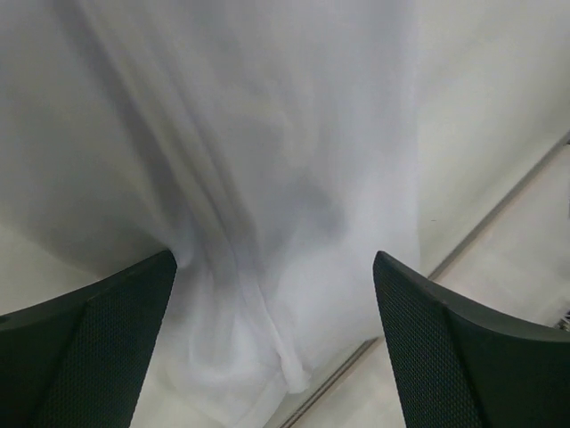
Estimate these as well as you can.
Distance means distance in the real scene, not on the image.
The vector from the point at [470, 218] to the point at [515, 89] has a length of 0.095m.
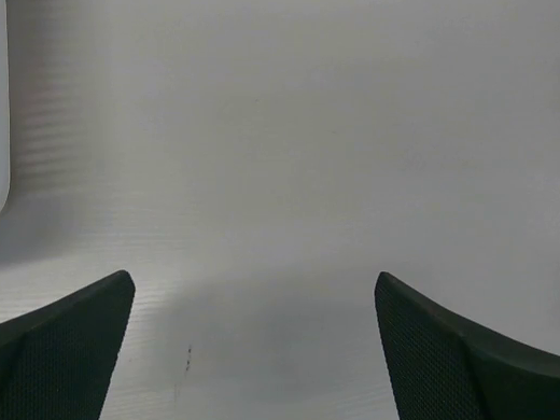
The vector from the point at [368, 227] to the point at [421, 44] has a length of 0.208m.
